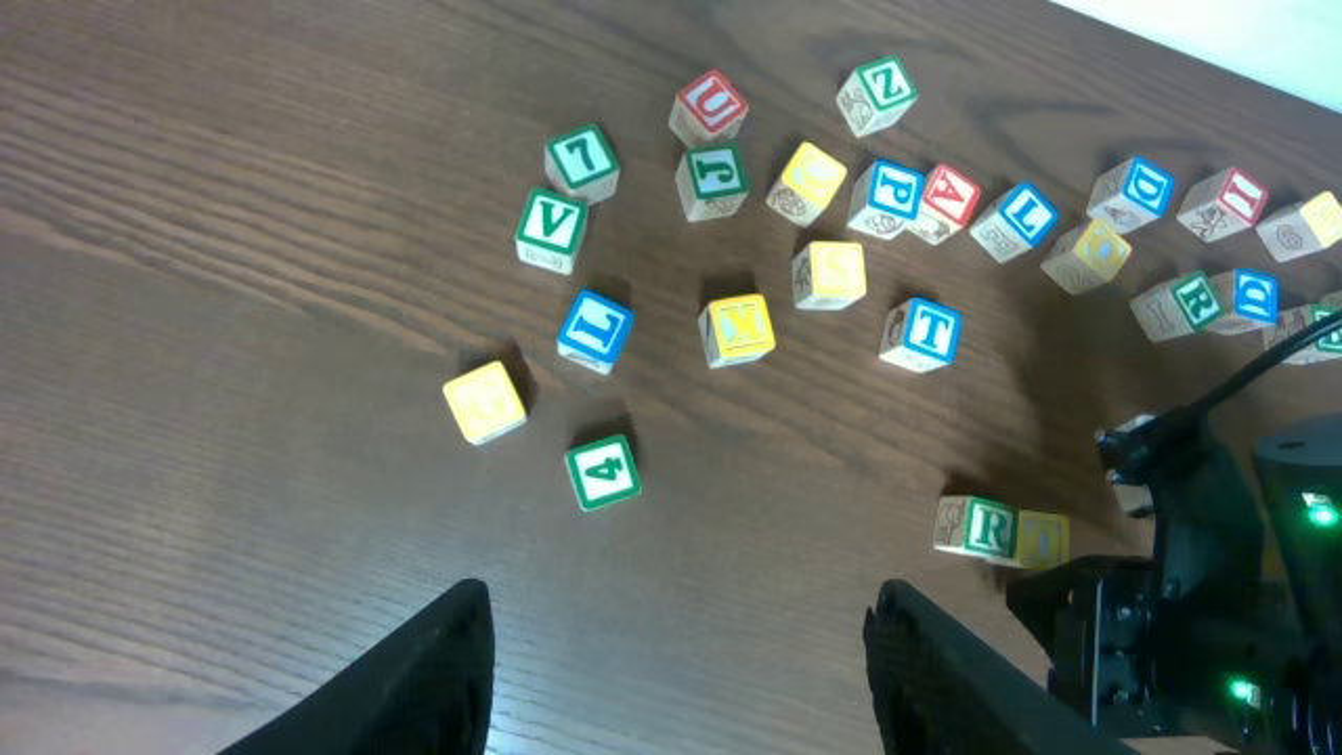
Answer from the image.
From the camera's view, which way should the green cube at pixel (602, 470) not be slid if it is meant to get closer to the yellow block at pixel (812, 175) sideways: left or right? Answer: left
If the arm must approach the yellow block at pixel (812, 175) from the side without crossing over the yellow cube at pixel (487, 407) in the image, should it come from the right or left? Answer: right
